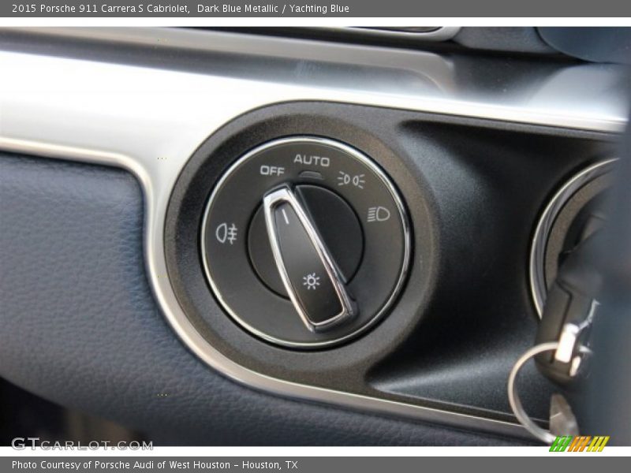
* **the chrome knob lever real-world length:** 1.6 inches
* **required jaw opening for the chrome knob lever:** 0.6 inches
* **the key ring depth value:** 13.9 inches
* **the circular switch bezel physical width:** 2.4 inches
